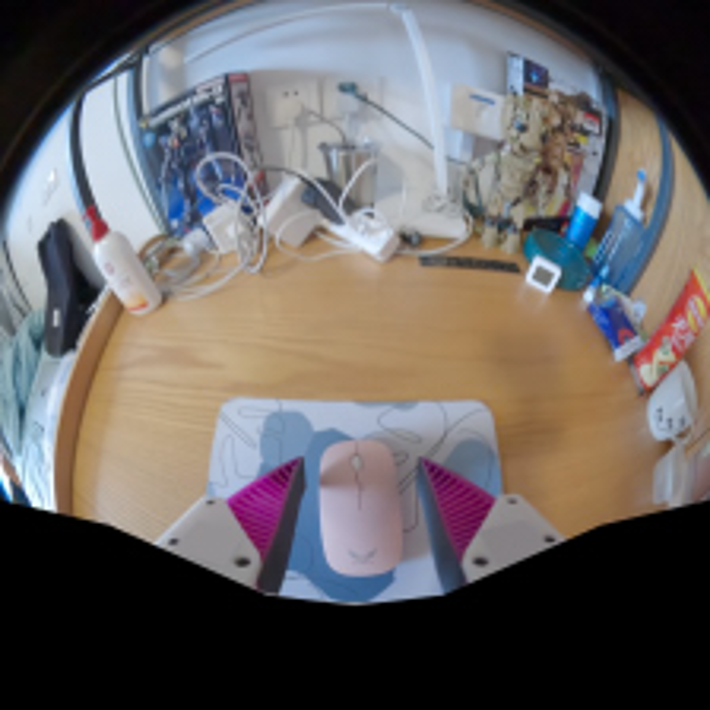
- Now find how far the surface at column 147, row 381 is from the surface at column 511, row 553. Roughly is fine. Don't use digits.
- fifteen inches
- How much distance separates the camera from the surface at column 556, row 293? Roughly is fine. Don't use digits.
- thirteen inches
- Let me know the depth of the surface at column 226, row 150. Roughly is fine. Don't use digits.
- twelve inches
- Can you measure the surface at column 226, row 150 to the surface at column 150, row 464? Roughly is fine. Don't use digits.
- seventeen inches
- Is the surface at column 321, row 394 less than 6 inches out from the lens? Write 1 for yes and 0 for no.
- 0
- How far off is the surface at column 337, row 261 from whoever took this picture? Roughly is fine. Don't use digits.
- fourteen inches
- Work out how far the surface at column 150, row 464 is from the camera's viewpoint. Roughly is fine. Don't use digits.
- nine inches
